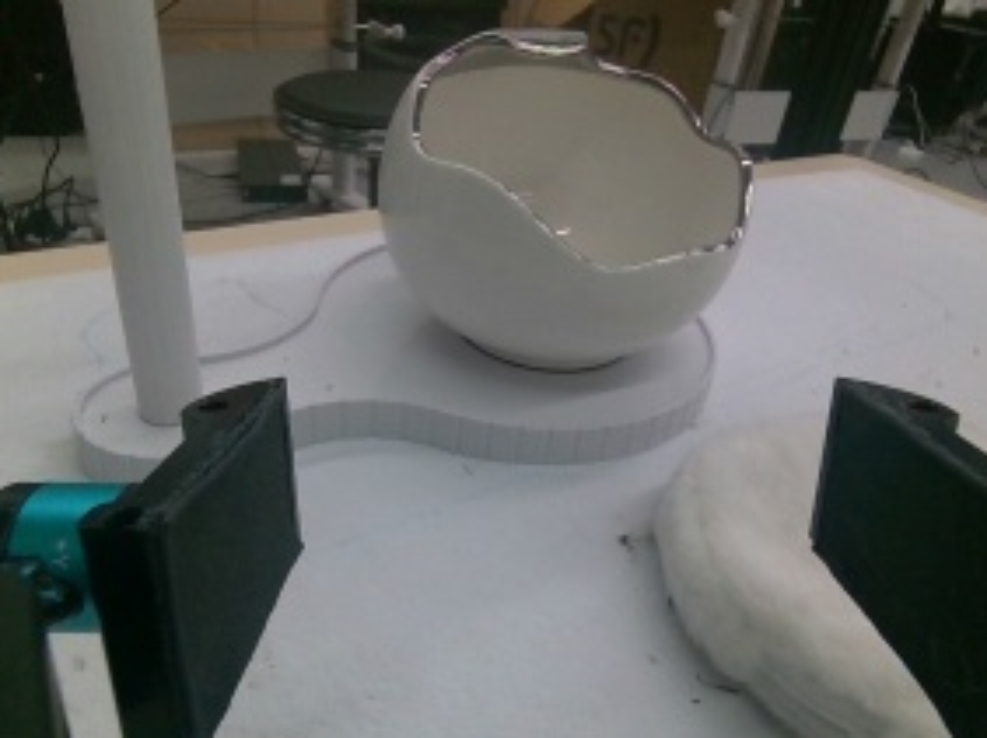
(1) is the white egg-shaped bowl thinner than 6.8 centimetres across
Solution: Nope
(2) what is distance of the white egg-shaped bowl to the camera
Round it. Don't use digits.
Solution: Thirty-three centimetres
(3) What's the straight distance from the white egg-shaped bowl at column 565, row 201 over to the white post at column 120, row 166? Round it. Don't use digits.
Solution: Nineteen centimetres
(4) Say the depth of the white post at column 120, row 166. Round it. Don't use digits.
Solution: Nineteen centimetres
